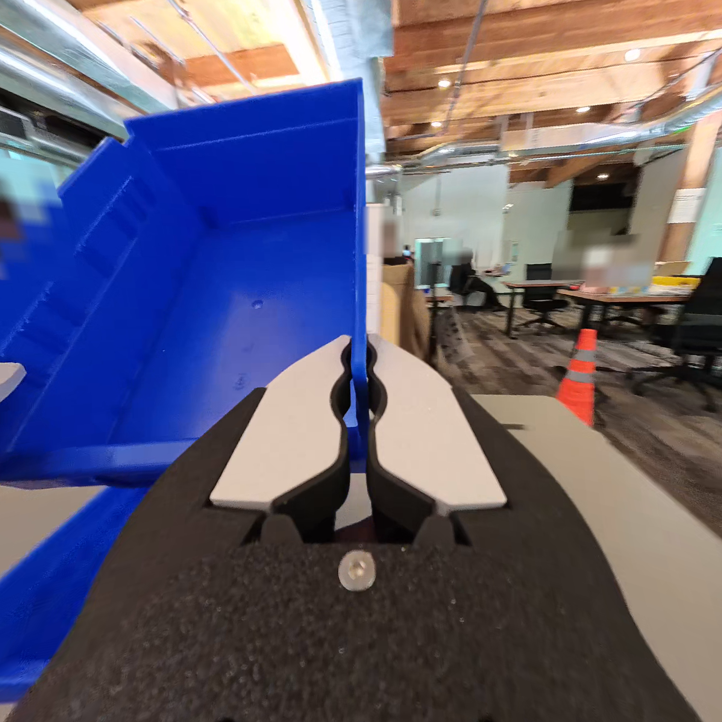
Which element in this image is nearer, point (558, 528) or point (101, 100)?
point (558, 528)

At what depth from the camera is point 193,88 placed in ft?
11.521

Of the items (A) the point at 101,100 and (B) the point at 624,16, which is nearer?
(B) the point at 624,16

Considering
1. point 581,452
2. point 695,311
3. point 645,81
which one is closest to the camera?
point 581,452

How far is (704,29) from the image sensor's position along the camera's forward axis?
2912 mm

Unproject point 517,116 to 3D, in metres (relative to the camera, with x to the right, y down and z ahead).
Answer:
(2.393, -3.751, 4.638)

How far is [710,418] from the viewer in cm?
203.3

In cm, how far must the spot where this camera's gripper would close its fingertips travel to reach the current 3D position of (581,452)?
60.6

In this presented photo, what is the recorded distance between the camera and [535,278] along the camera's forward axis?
4.549 meters

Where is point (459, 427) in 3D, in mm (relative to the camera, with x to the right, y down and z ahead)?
(26, 18, 81)

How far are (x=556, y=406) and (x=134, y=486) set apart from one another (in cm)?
82.4

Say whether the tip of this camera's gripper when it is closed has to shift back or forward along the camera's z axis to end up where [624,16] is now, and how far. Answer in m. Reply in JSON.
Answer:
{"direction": "forward", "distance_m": 2.802}

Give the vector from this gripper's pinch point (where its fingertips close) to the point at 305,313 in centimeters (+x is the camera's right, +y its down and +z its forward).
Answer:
(-4.7, -3.1, 11.3)

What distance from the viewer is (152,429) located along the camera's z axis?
0.215 m

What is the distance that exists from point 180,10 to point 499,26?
297.9cm

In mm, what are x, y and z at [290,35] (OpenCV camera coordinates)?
(-580, -2674, 2492)

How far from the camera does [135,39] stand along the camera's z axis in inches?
126.25

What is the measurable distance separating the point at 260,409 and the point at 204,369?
181 millimetres

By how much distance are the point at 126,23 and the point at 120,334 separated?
475.7 centimetres

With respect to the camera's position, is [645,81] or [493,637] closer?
[493,637]

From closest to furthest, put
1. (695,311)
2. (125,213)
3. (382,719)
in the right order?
1. (382,719)
2. (125,213)
3. (695,311)

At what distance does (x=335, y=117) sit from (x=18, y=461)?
324 mm

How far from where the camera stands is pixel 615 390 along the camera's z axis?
98.97 inches

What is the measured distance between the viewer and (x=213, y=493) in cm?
6.5

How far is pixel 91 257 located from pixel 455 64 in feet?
14.655

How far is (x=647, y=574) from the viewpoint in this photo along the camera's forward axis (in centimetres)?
34.1

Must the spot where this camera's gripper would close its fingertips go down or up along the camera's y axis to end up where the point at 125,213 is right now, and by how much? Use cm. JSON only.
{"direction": "up", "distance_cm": 11.5}
